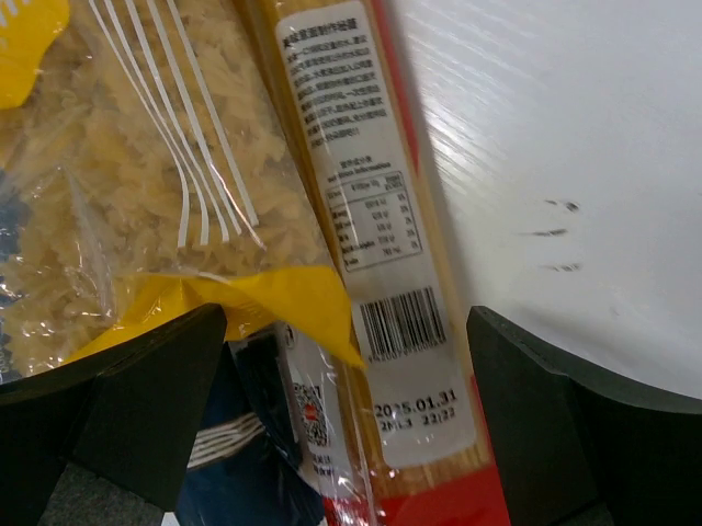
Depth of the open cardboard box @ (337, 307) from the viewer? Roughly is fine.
I can't find the open cardboard box in this picture.

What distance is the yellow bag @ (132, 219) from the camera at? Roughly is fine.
Somewhere near 6 in.

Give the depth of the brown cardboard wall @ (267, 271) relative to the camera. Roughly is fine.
I don't see the brown cardboard wall anywhere in the frame.

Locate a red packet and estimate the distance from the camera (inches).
(384, 274), 6 in

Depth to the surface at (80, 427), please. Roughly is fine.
Roughly 3 in.

